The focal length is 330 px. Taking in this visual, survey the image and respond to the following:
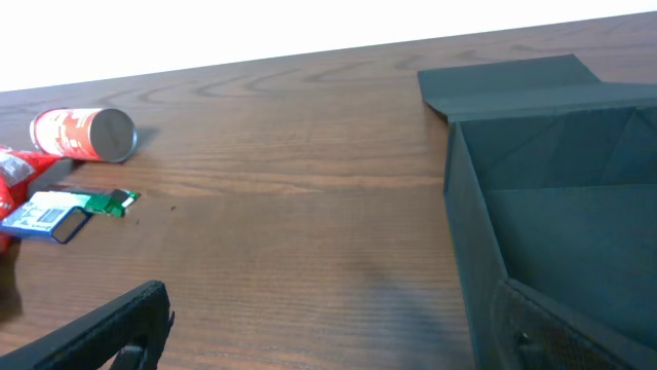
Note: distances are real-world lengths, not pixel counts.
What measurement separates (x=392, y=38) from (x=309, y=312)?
0.489 metres

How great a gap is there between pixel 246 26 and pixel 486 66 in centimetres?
40.5

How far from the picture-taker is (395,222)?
0.288m

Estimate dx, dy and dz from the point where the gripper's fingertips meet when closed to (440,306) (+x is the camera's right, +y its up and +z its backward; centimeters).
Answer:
(8.0, -5.0, -13.4)

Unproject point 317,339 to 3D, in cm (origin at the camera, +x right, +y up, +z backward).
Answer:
(-0.5, -10.7, -22.7)

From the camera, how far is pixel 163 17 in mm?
604

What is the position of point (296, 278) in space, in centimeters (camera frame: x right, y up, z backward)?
(-2.3, -7.5, -26.5)

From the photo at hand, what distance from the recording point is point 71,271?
31.1cm

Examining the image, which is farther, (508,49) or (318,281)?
(508,49)

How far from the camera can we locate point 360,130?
39.5 centimetres

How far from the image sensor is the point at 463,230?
0.226 m

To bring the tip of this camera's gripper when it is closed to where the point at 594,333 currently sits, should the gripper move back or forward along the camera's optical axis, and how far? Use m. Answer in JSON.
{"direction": "back", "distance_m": 0.032}

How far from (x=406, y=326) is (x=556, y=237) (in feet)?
0.442

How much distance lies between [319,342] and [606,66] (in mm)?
467

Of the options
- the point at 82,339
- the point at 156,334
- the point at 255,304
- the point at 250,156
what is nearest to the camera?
the point at 82,339

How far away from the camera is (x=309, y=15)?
0.567m

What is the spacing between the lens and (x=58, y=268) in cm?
31.6

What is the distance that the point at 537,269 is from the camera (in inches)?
9.20

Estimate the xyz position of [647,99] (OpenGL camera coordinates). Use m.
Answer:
(0.223, 0.058, -0.228)

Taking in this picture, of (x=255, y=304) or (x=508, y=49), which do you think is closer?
(x=255, y=304)

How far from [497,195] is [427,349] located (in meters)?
0.147

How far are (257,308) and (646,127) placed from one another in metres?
0.312

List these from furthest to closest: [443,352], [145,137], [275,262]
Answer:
[145,137] > [275,262] > [443,352]

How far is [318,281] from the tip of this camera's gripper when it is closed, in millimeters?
170

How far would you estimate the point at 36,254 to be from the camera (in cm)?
33.5

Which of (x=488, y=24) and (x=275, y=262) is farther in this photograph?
(x=488, y=24)

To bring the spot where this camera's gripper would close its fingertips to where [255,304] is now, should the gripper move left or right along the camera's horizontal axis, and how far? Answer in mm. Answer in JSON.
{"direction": "left", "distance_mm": 53}
